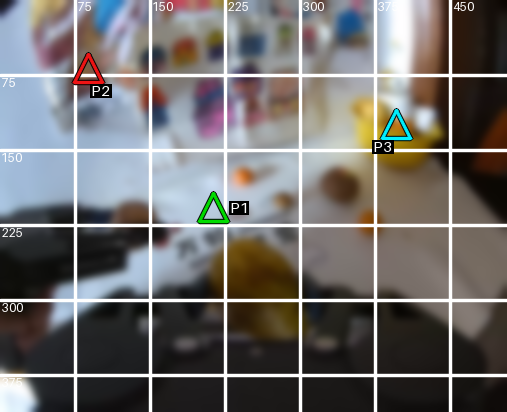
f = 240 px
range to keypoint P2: 24.0 cm
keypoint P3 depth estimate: 37.5 cm
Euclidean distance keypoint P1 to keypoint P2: 32.1 cm
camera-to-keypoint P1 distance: 38.5 cm
